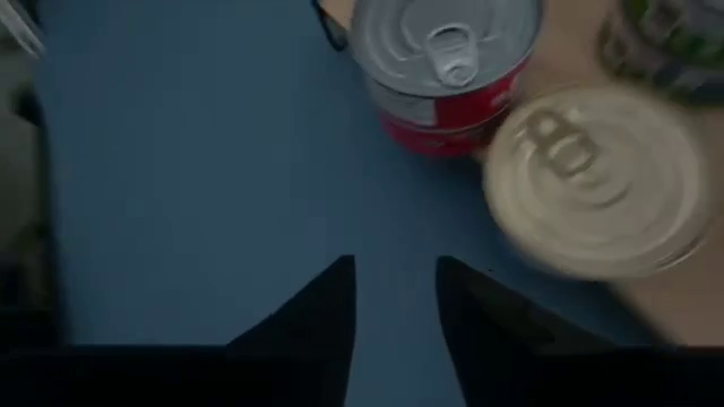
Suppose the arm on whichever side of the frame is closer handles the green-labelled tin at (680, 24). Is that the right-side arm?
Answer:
yes
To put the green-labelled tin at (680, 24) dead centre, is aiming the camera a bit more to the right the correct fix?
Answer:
yes
